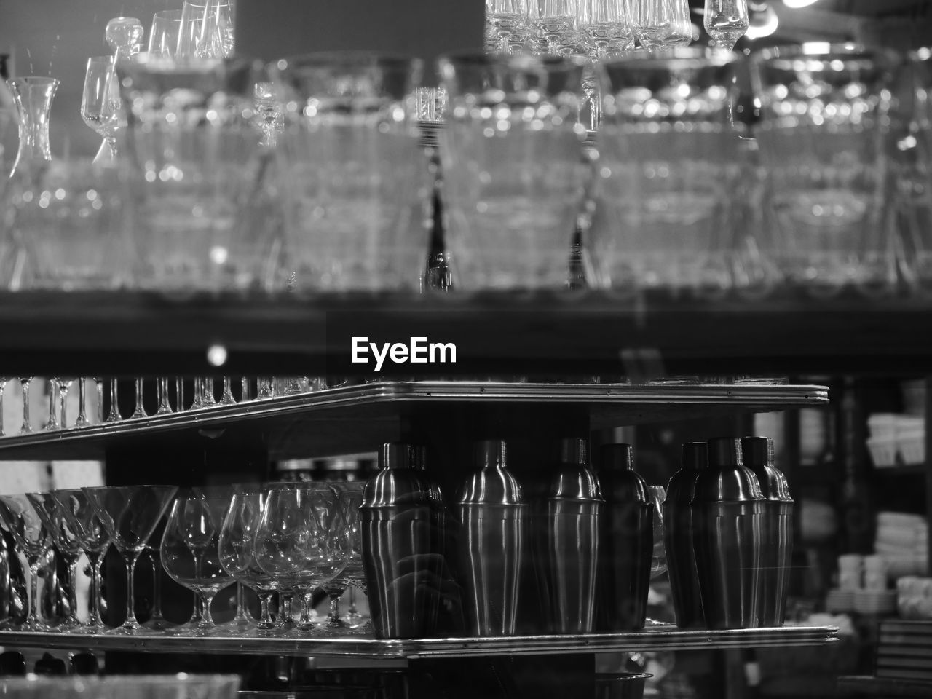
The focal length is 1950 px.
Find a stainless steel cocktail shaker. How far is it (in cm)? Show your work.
Pixel: (490, 542)
Edge pixels: (490, 440), (492, 634)
Size in the image = √((492 - 490)² + (634 - 440)²) = 194 px
Physical size ≈ 23.0 cm
Depth = focal length · physical size / size in the image = 1950 · 23.0 / 194 = 231.2 cm
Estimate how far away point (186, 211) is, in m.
1.511
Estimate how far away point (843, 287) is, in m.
1.515
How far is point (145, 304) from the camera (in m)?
1.502
